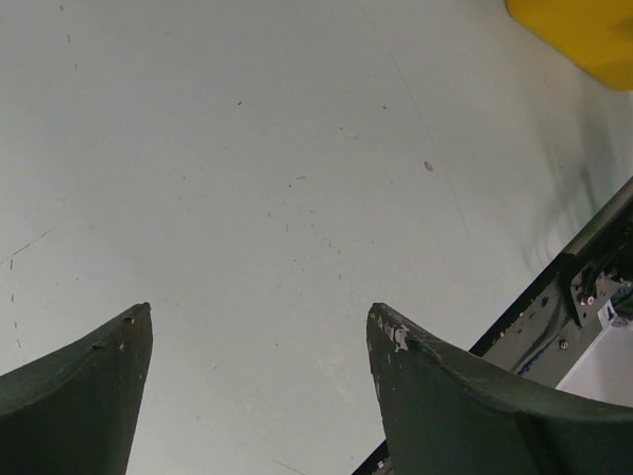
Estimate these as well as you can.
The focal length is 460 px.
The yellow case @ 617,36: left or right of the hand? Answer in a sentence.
The lateral correction needed for the yellow case @ 617,36 is to the right.
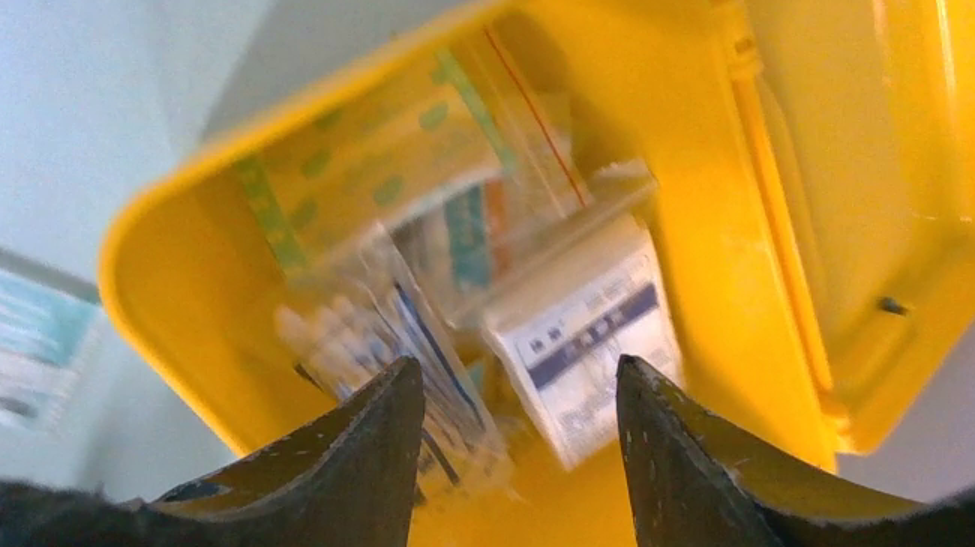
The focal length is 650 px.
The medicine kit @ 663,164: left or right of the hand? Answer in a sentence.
The lateral correction needed for the medicine kit @ 663,164 is to the right.
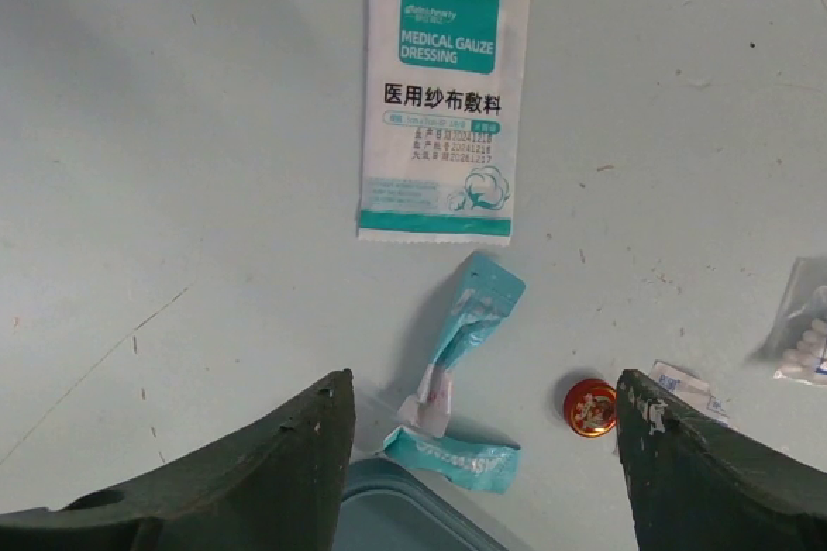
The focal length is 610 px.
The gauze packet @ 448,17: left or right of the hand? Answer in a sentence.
The lateral correction needed for the gauze packet @ 448,17 is to the left.
